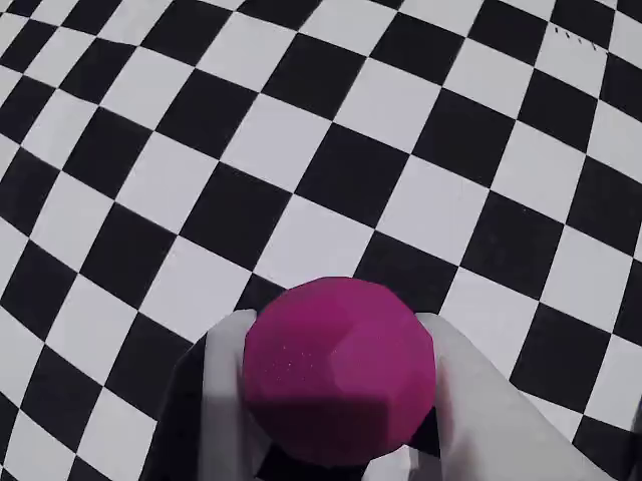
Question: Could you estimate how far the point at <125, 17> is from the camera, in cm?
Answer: Approximately 13.9cm.

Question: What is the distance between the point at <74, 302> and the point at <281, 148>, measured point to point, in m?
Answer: Approximately 0.063m.

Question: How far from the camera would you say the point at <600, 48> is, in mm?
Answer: Approximately 138mm.

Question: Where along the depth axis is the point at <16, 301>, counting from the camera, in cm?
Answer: Approximately 11.4cm.

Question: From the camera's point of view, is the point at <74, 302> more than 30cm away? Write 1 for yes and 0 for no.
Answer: 0

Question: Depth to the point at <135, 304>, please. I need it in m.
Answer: Approximately 0.115m.

